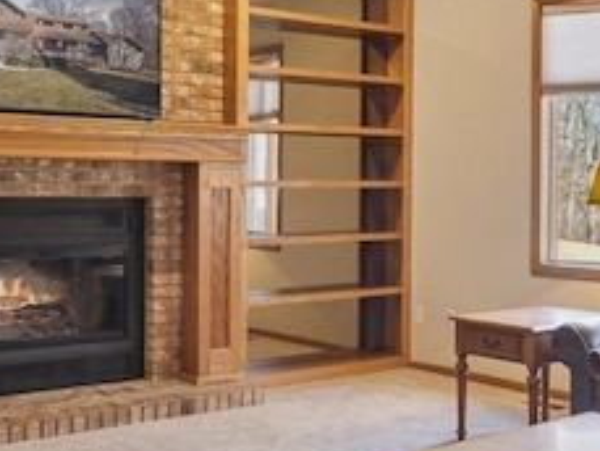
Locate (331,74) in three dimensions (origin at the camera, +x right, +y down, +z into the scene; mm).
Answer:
(226, -998, 6587)

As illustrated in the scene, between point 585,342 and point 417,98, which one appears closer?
point 585,342

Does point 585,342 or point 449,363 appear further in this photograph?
point 449,363

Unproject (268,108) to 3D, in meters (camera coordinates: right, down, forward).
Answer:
(-0.23, -0.96, 8.25)

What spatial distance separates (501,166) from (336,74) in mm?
1273

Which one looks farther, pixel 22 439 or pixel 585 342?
pixel 22 439

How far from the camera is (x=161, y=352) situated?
6.30 metres

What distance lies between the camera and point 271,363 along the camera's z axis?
22.6ft

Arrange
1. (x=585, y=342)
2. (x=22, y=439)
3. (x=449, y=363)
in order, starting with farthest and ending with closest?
(x=449, y=363)
(x=22, y=439)
(x=585, y=342)

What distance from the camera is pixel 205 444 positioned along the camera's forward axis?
5016mm

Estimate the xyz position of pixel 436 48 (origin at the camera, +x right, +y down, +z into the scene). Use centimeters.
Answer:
(95, -122, 674)

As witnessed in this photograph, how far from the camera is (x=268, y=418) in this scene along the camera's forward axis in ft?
18.2

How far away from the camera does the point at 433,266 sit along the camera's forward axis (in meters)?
6.80

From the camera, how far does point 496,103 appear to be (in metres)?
6.25

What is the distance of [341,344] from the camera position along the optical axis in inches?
300

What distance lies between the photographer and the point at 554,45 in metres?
5.85

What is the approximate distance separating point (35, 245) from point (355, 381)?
212cm

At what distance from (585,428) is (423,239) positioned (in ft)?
11.7

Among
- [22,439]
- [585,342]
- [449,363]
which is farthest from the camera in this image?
[449,363]

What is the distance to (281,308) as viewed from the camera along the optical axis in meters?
8.37

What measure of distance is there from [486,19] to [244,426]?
2988mm

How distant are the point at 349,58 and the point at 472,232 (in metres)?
1.78

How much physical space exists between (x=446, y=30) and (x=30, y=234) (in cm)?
293
